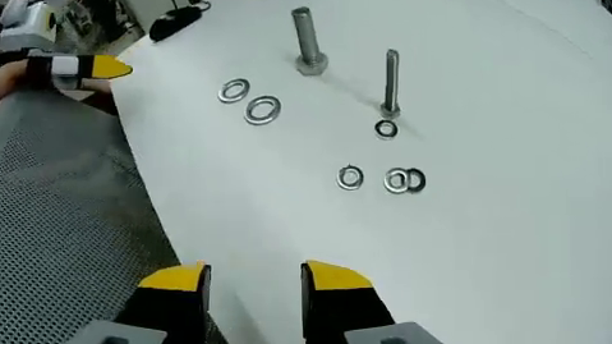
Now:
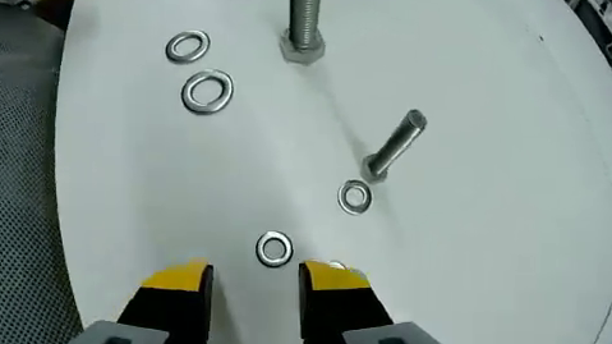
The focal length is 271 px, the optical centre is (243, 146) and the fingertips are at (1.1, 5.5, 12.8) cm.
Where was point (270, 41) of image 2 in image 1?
[289, 69]
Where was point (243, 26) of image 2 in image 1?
[267, 66]
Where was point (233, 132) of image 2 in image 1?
[290, 127]
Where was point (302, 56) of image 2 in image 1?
[314, 70]
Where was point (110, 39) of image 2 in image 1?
[167, 104]
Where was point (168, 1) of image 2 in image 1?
[202, 66]
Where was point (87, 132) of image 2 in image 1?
[177, 166]
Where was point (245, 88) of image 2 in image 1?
[286, 100]
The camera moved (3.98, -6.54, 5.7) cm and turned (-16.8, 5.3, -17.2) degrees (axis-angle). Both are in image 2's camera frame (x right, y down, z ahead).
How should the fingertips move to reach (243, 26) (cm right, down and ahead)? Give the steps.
Same point in image 1: (267, 66)
Lens distortion: too large to triangulate
Estimated depth: about 20.5 cm
Right of the camera: about 0.0 cm
Down from the camera: about -9.7 cm
Offset = (right, down, depth) - fingertips = (0.0, -9.7, 20.5) - (1.1, 5.5, 12.8) = (-1.1, -15.2, 7.7) cm
Between the fingers? no
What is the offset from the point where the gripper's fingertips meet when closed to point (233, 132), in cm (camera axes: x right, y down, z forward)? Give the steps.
Same point in image 1: (290, 127)
Lens distortion: small
Without the rotation = (290, 127) rotated by (16.8, -5.3, 17.2) degrees = (283, 57)
Parallax in y = 57 - 132 = -75 px
Pixels from centre = 57 - 146 = -89 px
Depth = (focal length * move down - pixels from centre * move ahead) / parallax = (271 * (-6.54) - (-89) * 5.7) / (-75) = (-1772.34 - (-507.3)) / (-75) = -1265.04 / (-75) = 16.9 cm
Right of the camera = (x - centre x) * depth / focal length = (233 - 243) * 16.9 / 271 = -0.6 cm
Down from the camera = (y - centre y) * depth / focal length = (132 - 146) * 16.9 / 271 = -0.9 cm
Offset = (right, down, depth) - fingertips = (-0.6, -0.9, 16.9) - (1.1, 5.5, 12.8) = (-1.7, -6.4, 4.1) cm
Between the fingers? no
